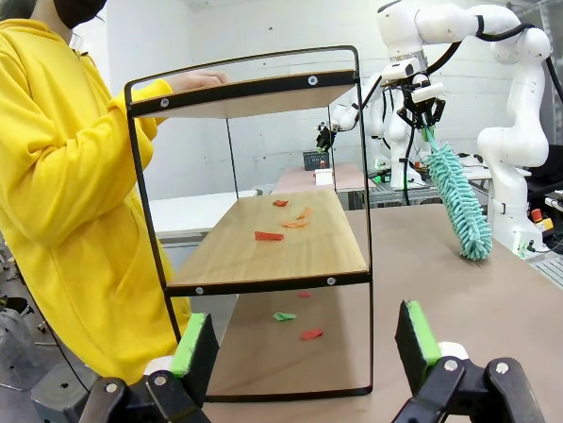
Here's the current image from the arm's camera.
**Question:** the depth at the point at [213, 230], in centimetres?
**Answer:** Estimated at 48.5 centimetres.

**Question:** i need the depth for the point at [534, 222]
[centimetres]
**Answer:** Close to 93.8 centimetres.

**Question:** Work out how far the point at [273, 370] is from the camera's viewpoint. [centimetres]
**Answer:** Roughly 41.2 centimetres.

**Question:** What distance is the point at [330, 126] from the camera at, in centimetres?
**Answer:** It's 202.6 centimetres away.

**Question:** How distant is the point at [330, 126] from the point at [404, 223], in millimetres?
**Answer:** It comes to 1238 millimetres.

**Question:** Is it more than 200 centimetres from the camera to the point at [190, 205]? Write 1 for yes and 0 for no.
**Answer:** 0

